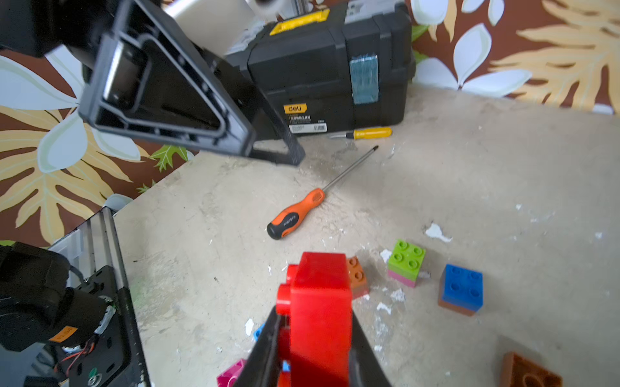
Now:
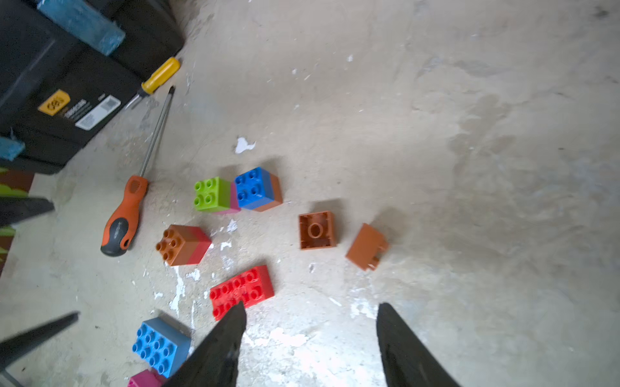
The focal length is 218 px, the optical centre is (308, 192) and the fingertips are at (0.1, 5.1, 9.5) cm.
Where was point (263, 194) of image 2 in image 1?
[480, 302]
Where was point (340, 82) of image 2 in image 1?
[580, 249]
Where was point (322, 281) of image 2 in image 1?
out of view
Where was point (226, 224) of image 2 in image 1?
[392, 289]
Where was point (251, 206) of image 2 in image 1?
[447, 298]
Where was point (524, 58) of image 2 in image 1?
out of view
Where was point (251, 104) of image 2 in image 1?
[456, 203]
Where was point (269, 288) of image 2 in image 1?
out of view
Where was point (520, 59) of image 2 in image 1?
out of view
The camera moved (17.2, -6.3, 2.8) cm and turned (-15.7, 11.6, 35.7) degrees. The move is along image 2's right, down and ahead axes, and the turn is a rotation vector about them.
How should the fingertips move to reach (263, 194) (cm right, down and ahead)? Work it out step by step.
In image 1: (480, 302)
Lens distortion: small
With the camera's turn undone = (480, 302) rotated by (15.7, -11.6, -35.7) degrees = (425, 142)
Parallax in x = 425 − 263 = 162 px
Pixels from centre = 425 − 308 = 117 px
Depth = (focal length × move right − pixels from centre × move ahead) ÷ parallax = (218 × 17.2 − 117 × 2.8) ÷ 162 = (3749.6 − 327.6) ÷ 162 = 3422 ÷ 162 = 21.1 cm
Right of the camera = (x − centre x) × depth ÷ focal length = (263 − 308) × 21.1 ÷ 218 = -4.4 cm
Down from the camera = (y − centre y) × depth ÷ focal length = (194 − 192) × 21.1 ÷ 218 = 0.2 cm
Offset = (right, down, depth) − fingertips = (-4.4, 0.2, 21.1) − (0.1, 5.1, 9.5) = (-4.5, -4.9, 11.6) cm
Between the fingers? no
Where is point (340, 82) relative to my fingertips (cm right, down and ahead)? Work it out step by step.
In image 1: (580, 249)
Lens distortion: small
With the camera's turn undone = (580, 249) rotated by (15.7, -11.6, -35.7) degrees = (471, 53)
Parallax in x = 471 − 340 = 131 px
Pixels from centre = 471 − 308 = 163 px
Depth = (focal length × move right − pixels from centre × move ahead) ÷ parallax = (218 × 17.2 − 163 × 2.8) ÷ 131 = (3749.6 − 456.4) ÷ 131 = 3293.2 ÷ 131 = 25.1 cm
Right of the camera ≈ 3.7 cm
Down from the camera ≈ -11.9 cm
Offset = (right, down, depth) − fingertips = (3.7, -11.9, 25.1) − (0.1, 5.1, 9.5) = (3.6, -17.0, 15.6) cm
Between the fingers? no
